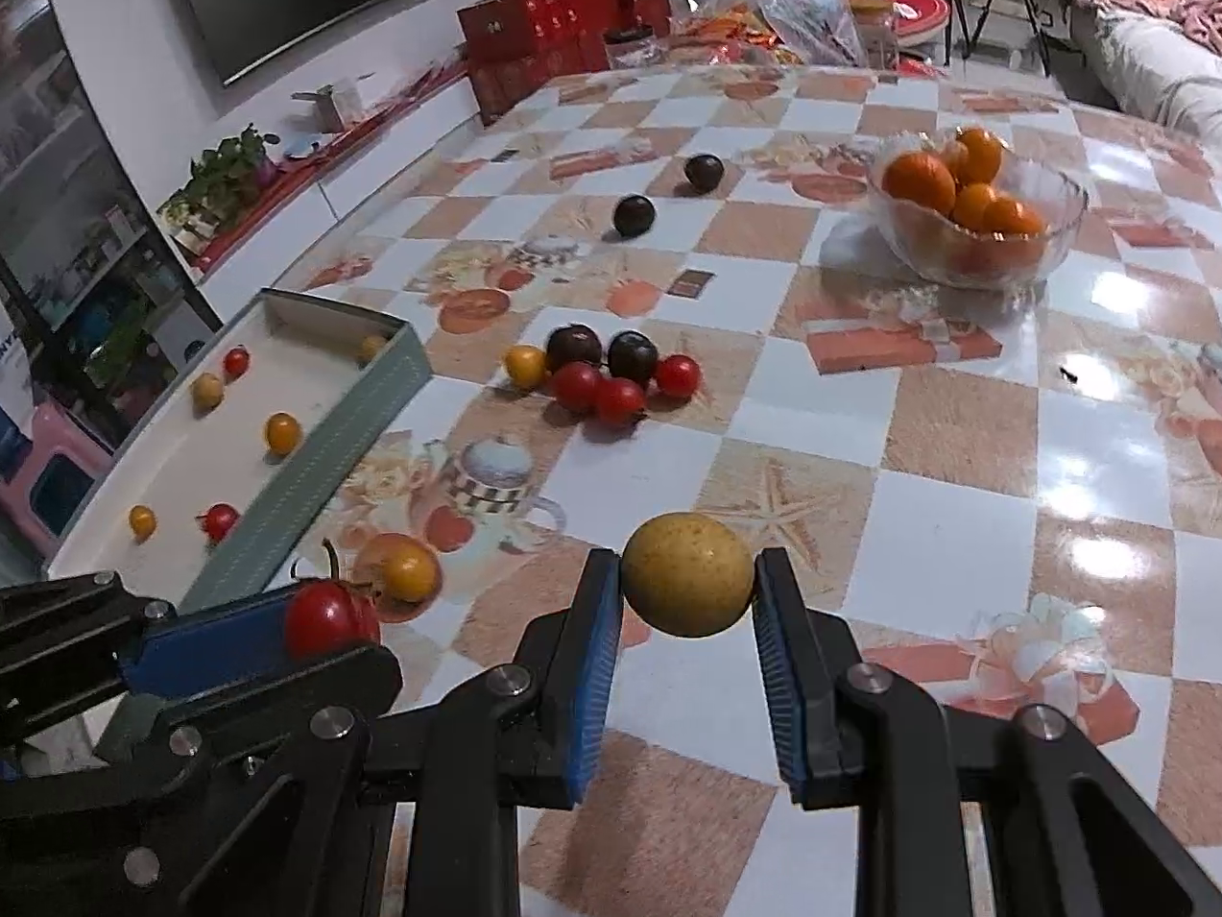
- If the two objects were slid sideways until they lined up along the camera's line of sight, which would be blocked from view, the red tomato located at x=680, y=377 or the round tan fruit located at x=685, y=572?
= the red tomato
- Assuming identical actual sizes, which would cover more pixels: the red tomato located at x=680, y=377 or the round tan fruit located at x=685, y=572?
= the round tan fruit
